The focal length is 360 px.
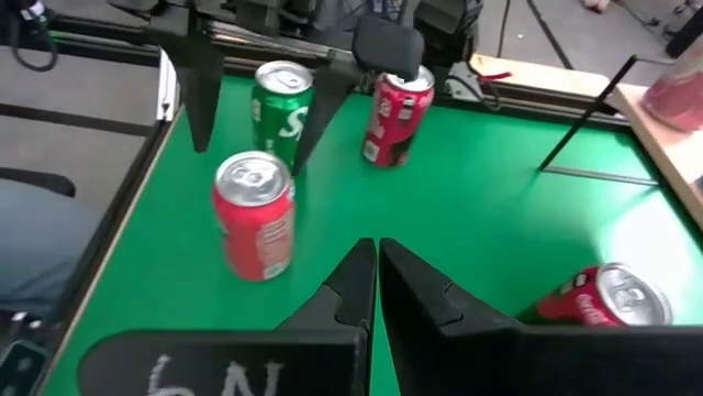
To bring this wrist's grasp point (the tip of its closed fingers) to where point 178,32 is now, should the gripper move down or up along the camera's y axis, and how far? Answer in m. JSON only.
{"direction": "up", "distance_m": 0.113}

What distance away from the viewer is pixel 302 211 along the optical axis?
1.330ft

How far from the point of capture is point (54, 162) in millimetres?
1314

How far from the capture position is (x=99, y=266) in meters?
0.331

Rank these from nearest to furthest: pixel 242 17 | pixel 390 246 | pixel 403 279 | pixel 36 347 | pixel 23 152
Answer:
pixel 403 279
pixel 390 246
pixel 242 17
pixel 36 347
pixel 23 152

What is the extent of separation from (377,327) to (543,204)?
28.9 centimetres

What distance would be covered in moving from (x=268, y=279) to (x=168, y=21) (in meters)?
0.235

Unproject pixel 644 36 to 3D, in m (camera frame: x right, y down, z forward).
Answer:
(2.446, -1.306, 2.937)

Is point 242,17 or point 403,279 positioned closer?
point 403,279

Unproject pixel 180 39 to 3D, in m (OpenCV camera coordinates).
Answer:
(-0.099, -0.091, 0.209)

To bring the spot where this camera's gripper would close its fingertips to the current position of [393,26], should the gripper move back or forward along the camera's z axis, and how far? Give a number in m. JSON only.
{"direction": "forward", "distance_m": 0.087}

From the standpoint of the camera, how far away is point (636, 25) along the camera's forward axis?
3069 mm

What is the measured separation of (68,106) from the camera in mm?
1498

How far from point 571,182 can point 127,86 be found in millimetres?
1805

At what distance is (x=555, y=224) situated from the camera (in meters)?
0.453

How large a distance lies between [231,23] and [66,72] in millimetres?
1926

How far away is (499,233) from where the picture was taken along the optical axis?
43.0cm

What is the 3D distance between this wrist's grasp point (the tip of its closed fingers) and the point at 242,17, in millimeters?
173

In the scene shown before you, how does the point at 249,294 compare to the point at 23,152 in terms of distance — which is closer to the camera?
the point at 249,294

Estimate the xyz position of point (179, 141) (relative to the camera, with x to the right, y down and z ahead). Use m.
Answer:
(-0.211, -0.066, 0.442)

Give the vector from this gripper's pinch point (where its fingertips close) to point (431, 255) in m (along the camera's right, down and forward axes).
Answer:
(0.080, 0.049, 0.287)

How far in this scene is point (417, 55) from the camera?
0.648ft

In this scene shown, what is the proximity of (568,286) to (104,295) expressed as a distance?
1.302 ft

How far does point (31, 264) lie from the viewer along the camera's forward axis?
21.30 inches

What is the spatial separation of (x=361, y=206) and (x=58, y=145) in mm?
1487

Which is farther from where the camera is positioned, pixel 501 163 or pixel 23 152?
pixel 23 152

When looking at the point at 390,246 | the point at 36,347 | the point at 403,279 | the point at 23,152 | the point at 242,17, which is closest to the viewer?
the point at 403,279
